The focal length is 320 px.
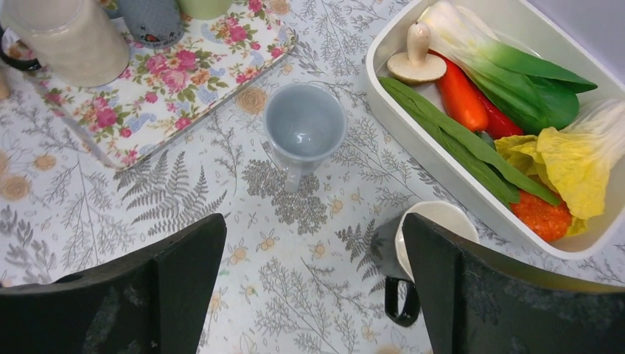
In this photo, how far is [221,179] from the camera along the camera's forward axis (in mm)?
389

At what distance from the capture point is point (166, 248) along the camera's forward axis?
98 mm

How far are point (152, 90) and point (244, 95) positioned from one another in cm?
11.4

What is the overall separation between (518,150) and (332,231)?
244 millimetres

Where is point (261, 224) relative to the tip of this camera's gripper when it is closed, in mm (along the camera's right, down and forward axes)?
(-64, 34, 233)

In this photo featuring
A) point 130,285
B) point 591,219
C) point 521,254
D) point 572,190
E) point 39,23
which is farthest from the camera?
point 521,254

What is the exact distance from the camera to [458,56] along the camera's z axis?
428 mm

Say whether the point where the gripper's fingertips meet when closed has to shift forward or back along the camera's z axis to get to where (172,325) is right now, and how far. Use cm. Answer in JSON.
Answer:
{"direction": "back", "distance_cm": 5.4}

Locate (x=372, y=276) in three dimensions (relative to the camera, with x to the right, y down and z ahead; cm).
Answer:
(6.9, 11.7, 38.6)

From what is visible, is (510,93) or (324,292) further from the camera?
(510,93)

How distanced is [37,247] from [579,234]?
61.6cm

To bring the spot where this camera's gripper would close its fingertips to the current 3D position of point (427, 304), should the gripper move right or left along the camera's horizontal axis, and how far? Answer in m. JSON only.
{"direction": "right", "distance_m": 0.043}

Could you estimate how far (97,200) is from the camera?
0.361 meters

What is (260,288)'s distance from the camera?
36.3cm

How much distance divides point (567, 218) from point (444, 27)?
10.98 inches

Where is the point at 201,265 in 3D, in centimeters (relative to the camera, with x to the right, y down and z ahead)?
(-4.3, 3.2, 11.9)

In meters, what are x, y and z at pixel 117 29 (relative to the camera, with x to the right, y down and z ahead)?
(-0.241, -0.183, 0.383)

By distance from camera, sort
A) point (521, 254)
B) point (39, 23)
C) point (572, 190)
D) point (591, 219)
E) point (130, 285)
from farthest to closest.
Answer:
point (521, 254) > point (591, 219) > point (572, 190) > point (39, 23) > point (130, 285)

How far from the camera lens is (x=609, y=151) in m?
0.378

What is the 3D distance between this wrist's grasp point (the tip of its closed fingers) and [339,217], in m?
0.253

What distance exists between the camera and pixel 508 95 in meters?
0.410

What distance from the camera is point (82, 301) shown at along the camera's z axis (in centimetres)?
6.0

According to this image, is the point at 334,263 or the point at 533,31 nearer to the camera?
the point at 334,263

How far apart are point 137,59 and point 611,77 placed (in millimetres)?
620

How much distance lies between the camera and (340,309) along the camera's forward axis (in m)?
0.370

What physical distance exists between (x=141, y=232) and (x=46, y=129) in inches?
6.74
